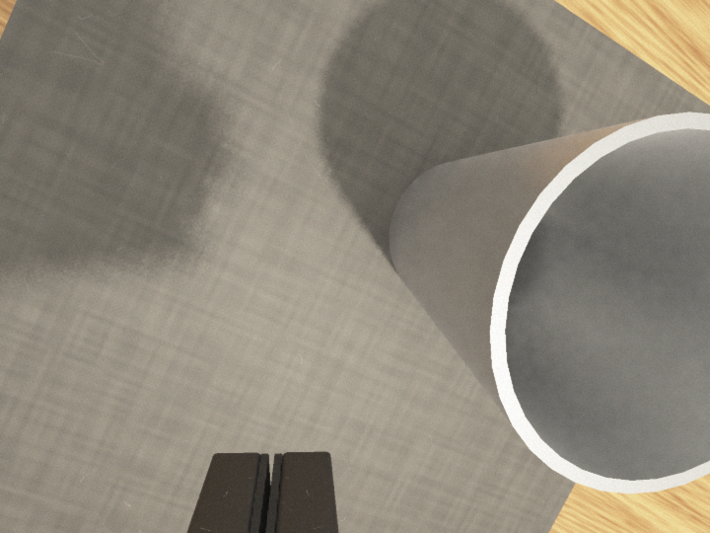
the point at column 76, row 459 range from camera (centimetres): 21
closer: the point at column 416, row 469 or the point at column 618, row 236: point at column 618, row 236
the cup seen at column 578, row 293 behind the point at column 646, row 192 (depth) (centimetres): 3
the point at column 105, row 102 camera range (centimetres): 19
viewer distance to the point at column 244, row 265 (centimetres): 21
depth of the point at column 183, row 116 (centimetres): 20
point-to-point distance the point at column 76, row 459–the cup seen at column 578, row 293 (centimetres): 18
